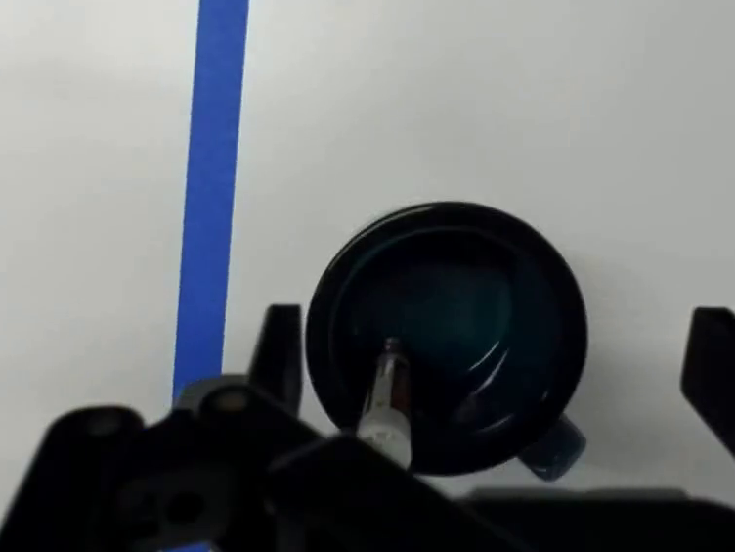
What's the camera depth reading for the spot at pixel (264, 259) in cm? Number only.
35.4
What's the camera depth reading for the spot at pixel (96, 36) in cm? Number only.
34.0
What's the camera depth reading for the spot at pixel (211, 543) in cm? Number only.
11.8
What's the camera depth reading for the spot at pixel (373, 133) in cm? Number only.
34.6
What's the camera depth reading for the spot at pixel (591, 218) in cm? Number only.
35.3
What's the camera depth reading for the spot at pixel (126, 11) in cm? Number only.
33.8
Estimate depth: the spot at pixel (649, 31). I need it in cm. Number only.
34.2
